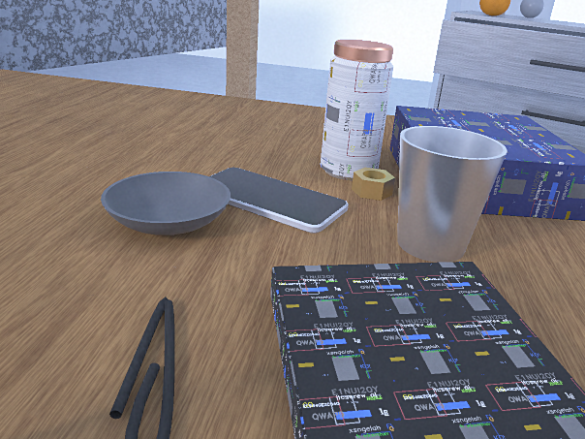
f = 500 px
Find the depth of the nut near (373, 186).
Answer:
approx. 51.1 cm
The bowl near (166, 202) is less than 26 cm from camera, true? (yes/no)
Answer:
no
Depth reading at the cup near (444, 189)?
Answer:
approx. 37.4 cm
Distance of the phone near (281, 200) from the lens?
Answer:
approx. 48.1 cm
